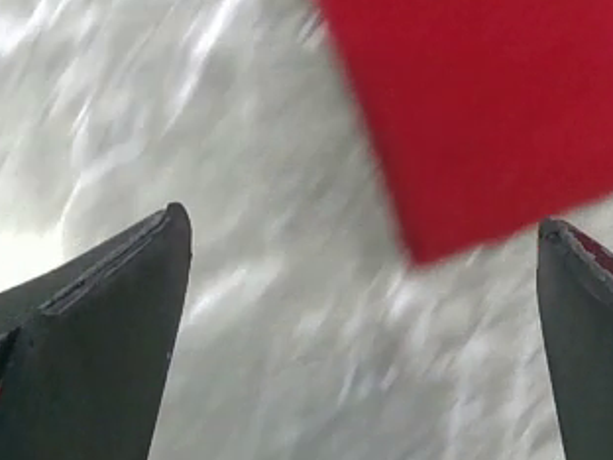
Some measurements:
I'd like the distance from the camera to pixel (83, 213). Tell me briefly. Answer: From the viewpoint of this photo, pixel (83, 213) is 324mm away.
What's the straight distance from pixel (268, 402) over to pixel (380, 272)? Tell me briefly. Answer: The distance separating pixel (268, 402) and pixel (380, 272) is roughly 74mm.
depth from camera for pixel (525, 274)
Tell me briefly. Answer: Pixel (525, 274) is at a depth of 369mm.
Please tell me the depth of pixel (380, 272) as seen from the camera. Tell me briefly. Answer: Pixel (380, 272) appears at a camera distance of 351mm.
What is the depth value of pixel (240, 24)? Tell me briefly. Answer: Looking through the camera, pixel (240, 24) is about 350mm away.
From this vantage point, how far off is pixel (219, 309)? Tell me briefly. Answer: The camera is separated from pixel (219, 309) by 332mm.
I'd like the distance from the camera to pixel (268, 402). Tell me briefly. Answer: By my estimate, pixel (268, 402) is 333mm from the camera.
